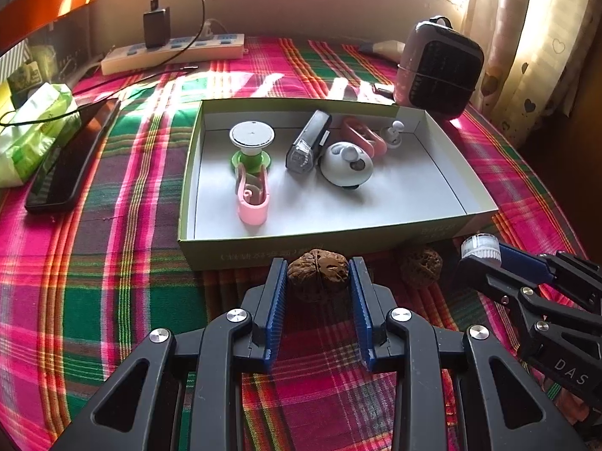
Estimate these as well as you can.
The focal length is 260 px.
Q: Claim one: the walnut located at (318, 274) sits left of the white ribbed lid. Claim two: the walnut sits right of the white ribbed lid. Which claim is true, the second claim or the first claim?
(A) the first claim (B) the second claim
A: A
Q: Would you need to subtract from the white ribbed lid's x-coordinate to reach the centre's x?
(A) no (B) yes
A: B
